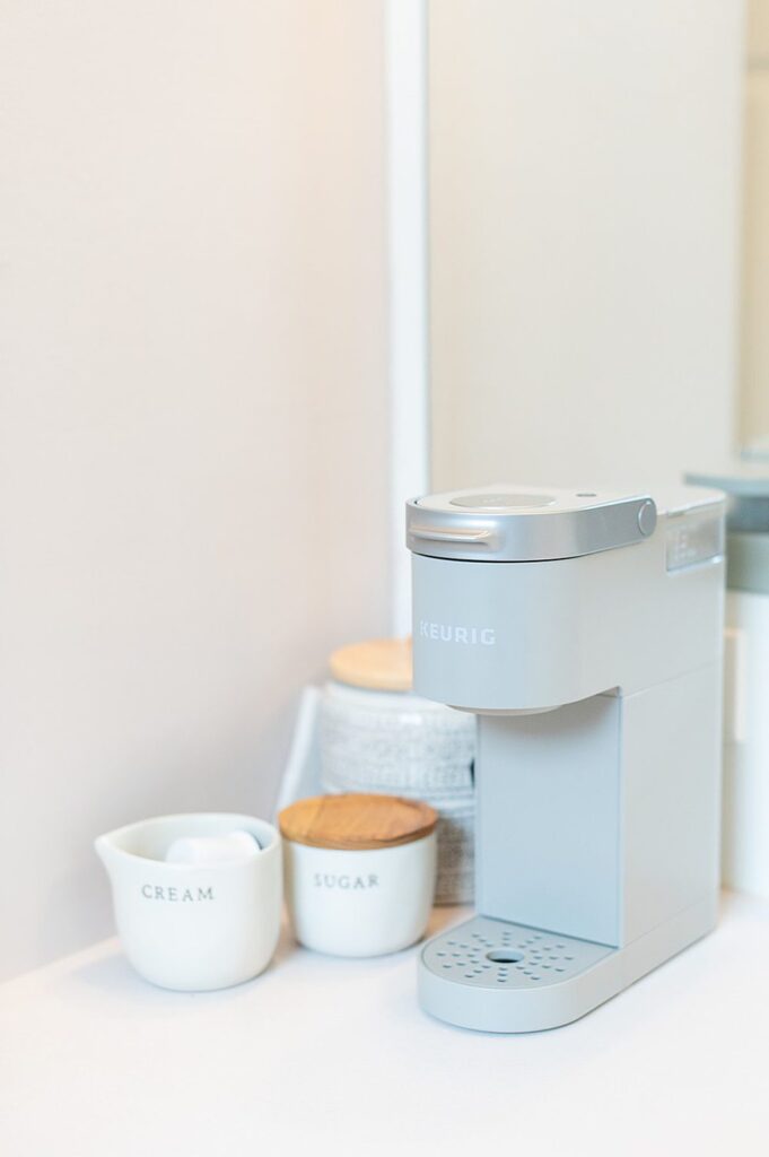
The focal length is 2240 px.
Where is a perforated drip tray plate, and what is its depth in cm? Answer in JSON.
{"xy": [508, 956], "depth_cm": 132.5}
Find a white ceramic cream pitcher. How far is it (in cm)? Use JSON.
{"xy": [194, 902], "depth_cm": 132.2}
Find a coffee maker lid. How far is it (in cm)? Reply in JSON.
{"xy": [531, 523], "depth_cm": 122.3}
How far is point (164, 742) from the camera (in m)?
1.460
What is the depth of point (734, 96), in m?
1.532
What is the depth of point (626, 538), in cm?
127.6
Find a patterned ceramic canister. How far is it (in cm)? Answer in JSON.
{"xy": [400, 749], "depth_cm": 146.3}
